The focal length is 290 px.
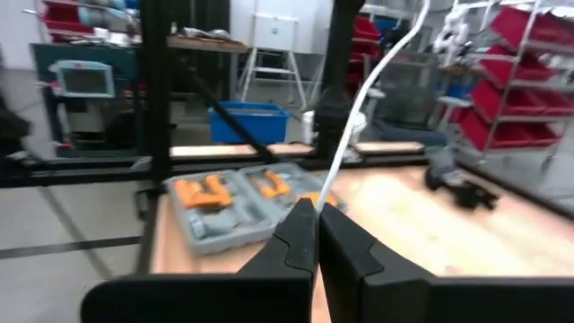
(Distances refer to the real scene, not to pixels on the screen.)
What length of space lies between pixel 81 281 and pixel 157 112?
113.9 cm

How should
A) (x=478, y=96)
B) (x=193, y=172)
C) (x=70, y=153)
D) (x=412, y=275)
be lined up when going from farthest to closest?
(x=478, y=96), (x=70, y=153), (x=193, y=172), (x=412, y=275)

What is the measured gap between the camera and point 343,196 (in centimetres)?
55.3

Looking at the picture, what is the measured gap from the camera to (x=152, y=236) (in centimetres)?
39.4

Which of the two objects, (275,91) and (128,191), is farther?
(275,91)

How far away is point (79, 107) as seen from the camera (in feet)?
6.700

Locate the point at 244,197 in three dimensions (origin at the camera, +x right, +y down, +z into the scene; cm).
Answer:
(-7.2, 5.7, 47.7)

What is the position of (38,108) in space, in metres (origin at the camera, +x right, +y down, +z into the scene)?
(-2.780, -0.609, 3.188)

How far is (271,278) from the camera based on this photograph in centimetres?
3.5

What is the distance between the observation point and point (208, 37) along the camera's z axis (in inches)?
84.41

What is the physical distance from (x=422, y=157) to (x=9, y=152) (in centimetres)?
85.8

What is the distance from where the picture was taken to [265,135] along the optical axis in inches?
79.39

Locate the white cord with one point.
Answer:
(325,190)

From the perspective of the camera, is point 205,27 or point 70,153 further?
point 205,27

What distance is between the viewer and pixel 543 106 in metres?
2.780

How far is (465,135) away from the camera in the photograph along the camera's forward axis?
2992mm

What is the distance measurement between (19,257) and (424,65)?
2.773m

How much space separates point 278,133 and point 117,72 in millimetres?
1164
